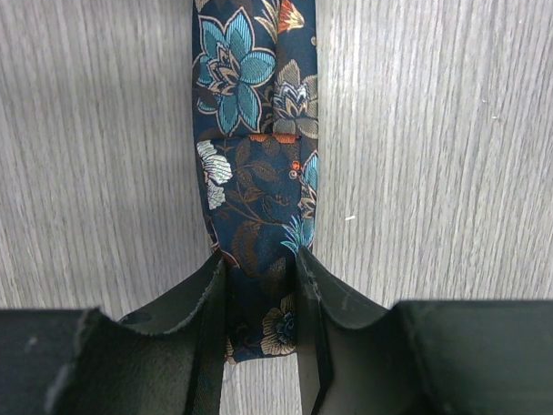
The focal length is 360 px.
I'd like the distance from the camera to the surface at 41,209. [centimeters] No need to be exact. Return JSON.
=> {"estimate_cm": 15}
When you look at this picture and think about how far things are from the camera, which would you say is nearer, the surface at 170,339 or the surface at 353,183? Return JSON.
=> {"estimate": "surface at 170,339"}
I want to know how far the surface at 22,303 is from the camera. [centimeters] No need to be exact. Return JSON.
=> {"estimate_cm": 16}
Quick one: depth of the surface at 488,60, in centimeters? No need to be exact. Return JSON.
=> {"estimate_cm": 14}
Say the depth of the surface at 466,25. [centimeters] No need to be exact. Return JSON.
=> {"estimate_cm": 13}
Guess how far the surface at 54,90 is from the lens. [centimeters] No need to be exact. Return JSON.
=> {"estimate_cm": 13}
Between the surface at 466,25 and the surface at 54,90, how far is it, in centimeters? No need to be exact. Return JSON.
=> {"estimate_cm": 16}
Measure the surface at 170,339 to the surface at 488,60, straight line. [centimeters] No need to be exact. Return JSON.
=> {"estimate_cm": 15}
